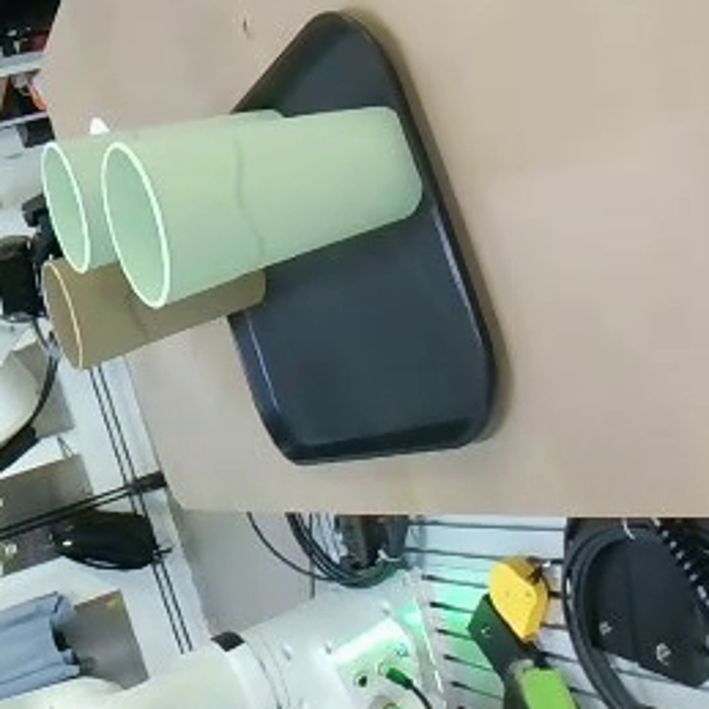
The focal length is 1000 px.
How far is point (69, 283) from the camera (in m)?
0.69
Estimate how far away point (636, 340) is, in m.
0.41
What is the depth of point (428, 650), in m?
0.99
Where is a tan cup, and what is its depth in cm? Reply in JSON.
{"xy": [102, 324], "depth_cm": 70.5}
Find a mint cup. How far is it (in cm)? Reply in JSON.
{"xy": [203, 203], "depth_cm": 46.9}
